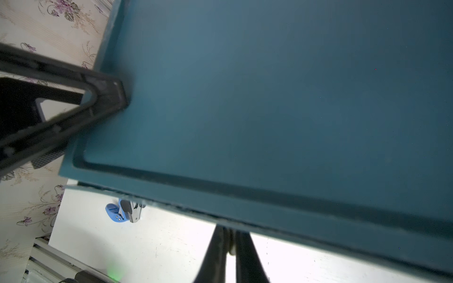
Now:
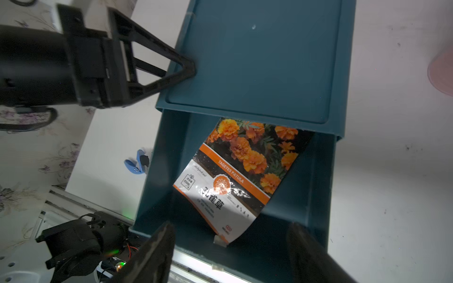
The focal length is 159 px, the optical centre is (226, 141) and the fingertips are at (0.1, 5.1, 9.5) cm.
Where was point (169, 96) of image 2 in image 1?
[85, 150]
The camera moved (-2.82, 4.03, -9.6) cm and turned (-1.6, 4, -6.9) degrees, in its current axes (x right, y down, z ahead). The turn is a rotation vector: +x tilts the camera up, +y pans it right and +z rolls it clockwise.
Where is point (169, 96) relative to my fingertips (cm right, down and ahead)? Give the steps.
Same point in image 1: (85, 150)
Lens distortion: small
Without the rotation = (85, 150) rotated by (1.6, -4, 6.9) degrees = (64, 127)
Parallax in x = 64 - 169 = -105 px
Pixels from centre = 64 - 226 = -162 px
Depth = (focal length * move right - pixels from centre * move ahead) / parallax = (159 * (-2.82) - (-162) * (-9.6)) / (-105) = (-448.38 - 1555.2) / (-105) = -2003.58 / (-105) = 19.1 cm
Right of the camera ~ -6.8 cm
Down from the camera ~ -5.0 cm
Offset = (right, down, depth) - fingertips = (-6.8, -5.0, 19.1) - (0.1, 5.1, 9.5) = (-6.9, -10.1, 9.6) cm
Is that point where the fingertips would close? no
